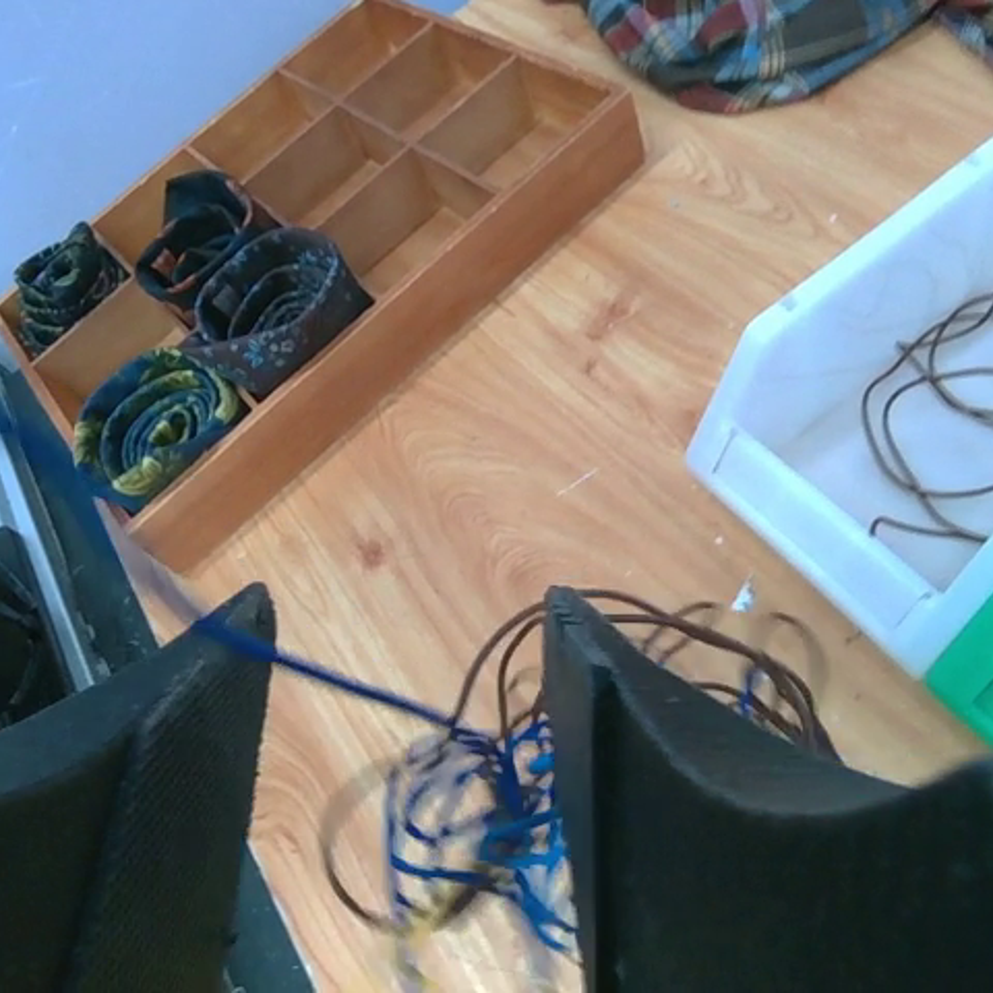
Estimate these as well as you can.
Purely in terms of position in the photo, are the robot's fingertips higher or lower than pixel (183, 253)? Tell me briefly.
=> The robot's fingertips are lower in the photo.
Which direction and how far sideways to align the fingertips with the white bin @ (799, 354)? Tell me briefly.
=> Roughly 0.139 m to the right for the white bin @ (799, 354).
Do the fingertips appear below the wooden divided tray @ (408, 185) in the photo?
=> Yes.
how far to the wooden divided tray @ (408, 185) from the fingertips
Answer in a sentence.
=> The gap is 0.419 m.
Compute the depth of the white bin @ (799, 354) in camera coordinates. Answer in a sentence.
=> It's 0.337 m away.
